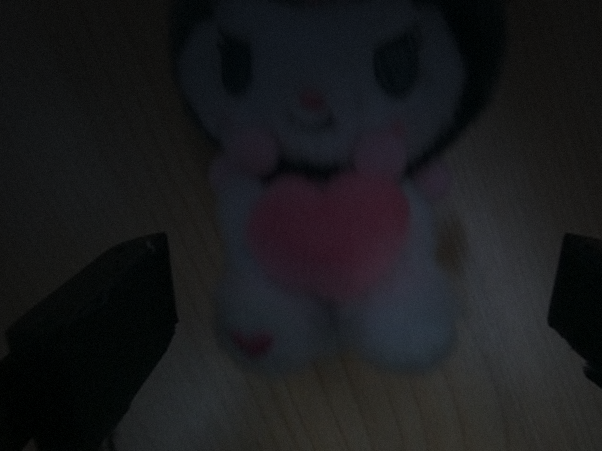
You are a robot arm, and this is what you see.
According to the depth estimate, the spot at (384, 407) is 0.13m from the camera.
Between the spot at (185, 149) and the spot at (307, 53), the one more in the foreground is the spot at (307, 53).
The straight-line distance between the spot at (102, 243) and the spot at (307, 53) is 0.08m.
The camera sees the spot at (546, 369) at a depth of 0.13m.
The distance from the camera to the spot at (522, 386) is 0.13m.
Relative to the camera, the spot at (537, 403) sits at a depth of 0.13m.
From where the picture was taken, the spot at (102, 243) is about 0.13m away.
